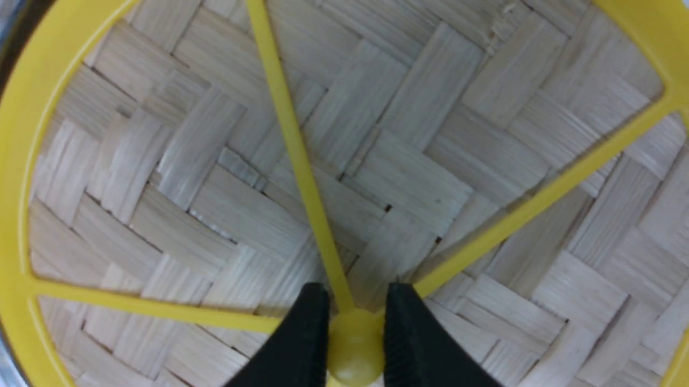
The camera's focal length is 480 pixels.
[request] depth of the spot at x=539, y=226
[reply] 4.7 inches
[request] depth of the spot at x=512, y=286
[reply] 4.7 inches
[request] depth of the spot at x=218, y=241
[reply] 4.7 inches
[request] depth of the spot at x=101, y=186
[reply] 4.7 inches
